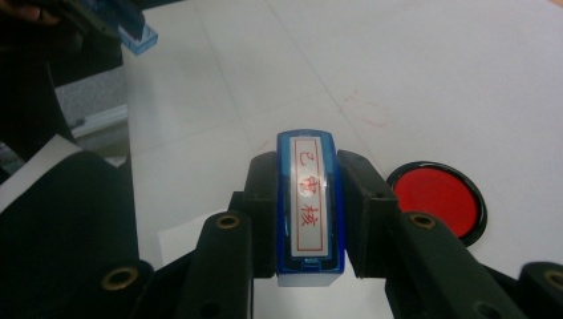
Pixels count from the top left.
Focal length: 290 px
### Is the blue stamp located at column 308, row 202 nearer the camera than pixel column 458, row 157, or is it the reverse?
That would be the blue stamp located at column 308, row 202.

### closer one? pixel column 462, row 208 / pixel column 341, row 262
I'd say pixel column 341, row 262.

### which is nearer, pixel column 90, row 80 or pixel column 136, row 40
Pixel column 136, row 40, by the look of it.

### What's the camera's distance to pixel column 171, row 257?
It's roughly 20.9 centimeters from the lens.

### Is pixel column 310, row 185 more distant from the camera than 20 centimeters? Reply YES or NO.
NO

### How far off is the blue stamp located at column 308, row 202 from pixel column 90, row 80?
It comes to 168.9 centimeters.

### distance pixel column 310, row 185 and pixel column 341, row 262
Somewhere around 2.5 centimeters.

